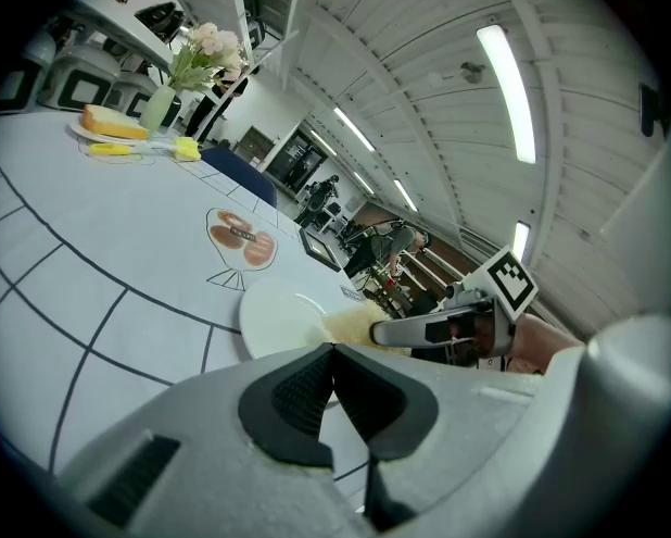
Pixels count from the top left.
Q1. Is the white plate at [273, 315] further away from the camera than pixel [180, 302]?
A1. Yes.

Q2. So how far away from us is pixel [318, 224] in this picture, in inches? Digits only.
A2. 162.6

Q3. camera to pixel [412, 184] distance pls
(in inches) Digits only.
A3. 145.1

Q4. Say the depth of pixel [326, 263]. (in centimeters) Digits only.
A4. 42.8

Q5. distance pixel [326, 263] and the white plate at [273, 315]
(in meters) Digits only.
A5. 0.278

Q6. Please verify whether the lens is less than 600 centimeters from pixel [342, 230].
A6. Yes.

